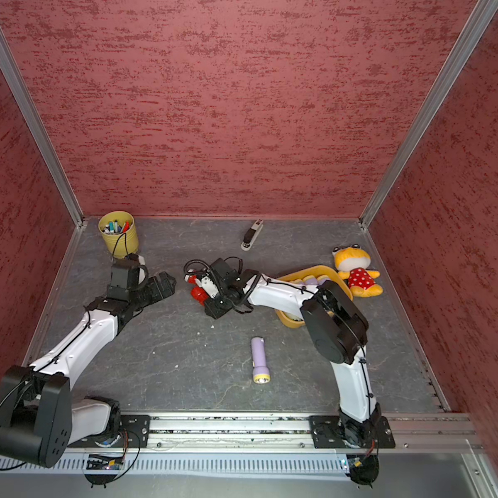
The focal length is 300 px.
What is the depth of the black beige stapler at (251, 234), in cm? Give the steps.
Real span: about 13.9 cm
Edge pixels: (243, 250), (259, 219)
Span in the image = sqrt((259 - 243)^2 + (250 - 219)^2) = 35 px
Depth = focal length * real span / span in the image = 300 * 13.9 / 35 = 119.1 cm
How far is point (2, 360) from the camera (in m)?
0.819
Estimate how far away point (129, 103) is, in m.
0.894
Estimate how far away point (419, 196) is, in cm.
97.0
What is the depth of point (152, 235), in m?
1.181
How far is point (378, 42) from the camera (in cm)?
77.6
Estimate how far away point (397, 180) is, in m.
1.078
